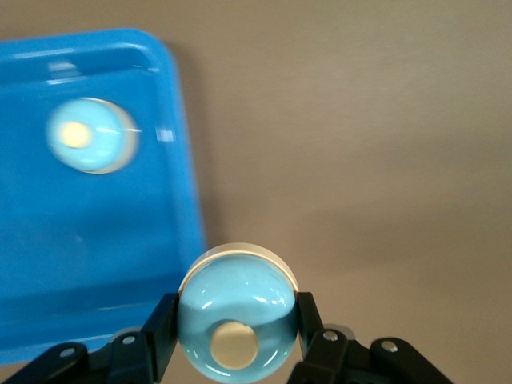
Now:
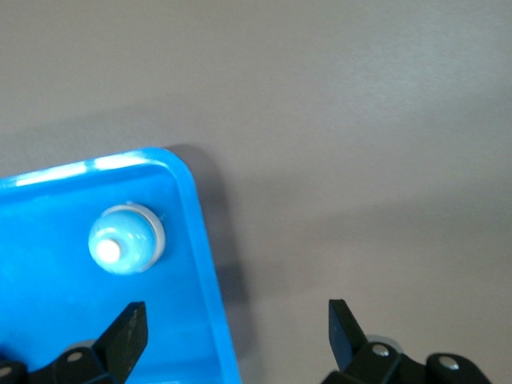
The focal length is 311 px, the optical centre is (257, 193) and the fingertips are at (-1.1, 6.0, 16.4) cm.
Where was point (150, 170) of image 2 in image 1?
[128, 58]
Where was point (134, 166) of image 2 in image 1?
[113, 50]
